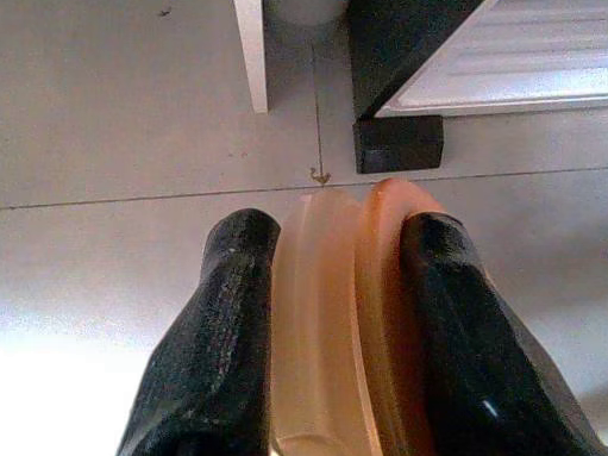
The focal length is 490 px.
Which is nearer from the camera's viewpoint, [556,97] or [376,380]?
[376,380]

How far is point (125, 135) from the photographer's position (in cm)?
61.7

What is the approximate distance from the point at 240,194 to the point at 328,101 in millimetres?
168

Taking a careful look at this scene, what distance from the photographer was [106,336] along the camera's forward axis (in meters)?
0.615

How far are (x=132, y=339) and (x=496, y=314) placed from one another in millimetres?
621

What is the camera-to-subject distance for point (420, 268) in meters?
0.078

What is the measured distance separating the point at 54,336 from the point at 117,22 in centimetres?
41.6

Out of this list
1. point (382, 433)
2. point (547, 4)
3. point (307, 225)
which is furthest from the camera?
point (547, 4)

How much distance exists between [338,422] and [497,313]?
0.031 meters

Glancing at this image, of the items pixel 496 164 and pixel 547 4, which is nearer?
pixel 547 4

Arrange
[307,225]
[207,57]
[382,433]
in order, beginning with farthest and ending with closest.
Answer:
[207,57] → [307,225] → [382,433]

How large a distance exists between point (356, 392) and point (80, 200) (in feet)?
2.041

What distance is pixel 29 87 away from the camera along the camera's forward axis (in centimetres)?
60.9

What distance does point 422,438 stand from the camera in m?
0.068

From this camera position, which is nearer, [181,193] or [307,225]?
[307,225]

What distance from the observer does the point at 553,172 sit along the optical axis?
63.5 centimetres

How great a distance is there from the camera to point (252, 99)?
579 millimetres

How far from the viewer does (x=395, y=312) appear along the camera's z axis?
0.080 meters

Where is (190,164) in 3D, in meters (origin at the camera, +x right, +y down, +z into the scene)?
(-0.147, -0.083, 0.625)

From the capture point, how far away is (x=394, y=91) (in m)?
0.492

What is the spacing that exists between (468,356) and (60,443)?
2.294 ft

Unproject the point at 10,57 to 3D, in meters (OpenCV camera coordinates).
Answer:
(-0.379, -0.219, 0.609)

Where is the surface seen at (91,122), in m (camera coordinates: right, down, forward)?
(-0.274, -0.137, 0.613)
